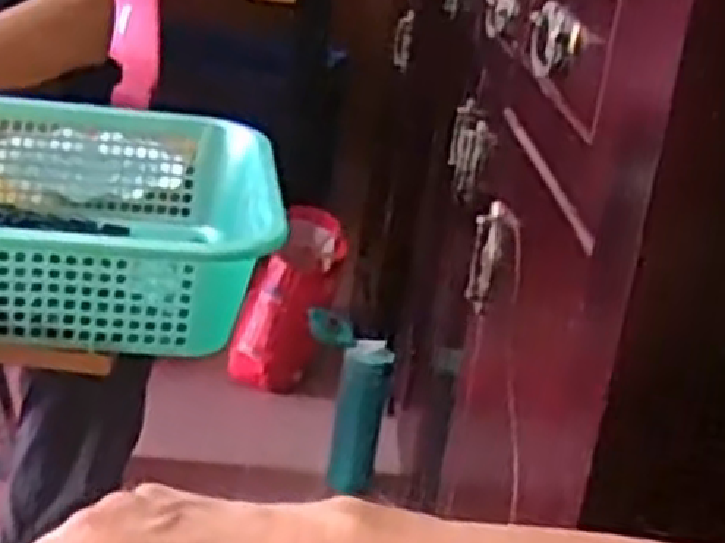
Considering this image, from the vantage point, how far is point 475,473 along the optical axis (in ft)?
5.18

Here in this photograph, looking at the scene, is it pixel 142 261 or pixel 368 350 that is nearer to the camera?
pixel 142 261

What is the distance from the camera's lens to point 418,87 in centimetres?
166.3

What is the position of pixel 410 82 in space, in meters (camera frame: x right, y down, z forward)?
(0.074, -0.290, 1.673)

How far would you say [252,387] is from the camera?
5.794ft

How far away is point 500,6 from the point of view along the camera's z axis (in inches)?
40.00

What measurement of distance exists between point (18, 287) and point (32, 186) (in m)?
0.26

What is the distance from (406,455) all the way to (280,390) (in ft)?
0.91

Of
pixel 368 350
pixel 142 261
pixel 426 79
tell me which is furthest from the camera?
pixel 426 79

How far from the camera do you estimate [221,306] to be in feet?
2.45

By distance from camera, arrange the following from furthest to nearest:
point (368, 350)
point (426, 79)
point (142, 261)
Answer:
point (426, 79) → point (368, 350) → point (142, 261)

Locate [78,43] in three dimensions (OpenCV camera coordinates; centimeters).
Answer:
(-32.2, -25.8, 122.1)

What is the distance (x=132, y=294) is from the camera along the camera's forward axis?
2.410 feet

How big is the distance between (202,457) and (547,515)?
48.9 centimetres

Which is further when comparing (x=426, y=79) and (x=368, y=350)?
(x=426, y=79)

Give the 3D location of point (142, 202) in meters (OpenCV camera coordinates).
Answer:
(-0.196, -0.062, 0.973)

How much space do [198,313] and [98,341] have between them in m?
0.07

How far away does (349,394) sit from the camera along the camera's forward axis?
1.49 m

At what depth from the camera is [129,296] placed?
2.414 feet

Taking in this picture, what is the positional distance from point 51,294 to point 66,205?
0.832ft

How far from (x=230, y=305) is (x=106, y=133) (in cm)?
28.9

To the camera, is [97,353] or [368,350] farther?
[368,350]

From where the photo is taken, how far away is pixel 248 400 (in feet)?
5.75
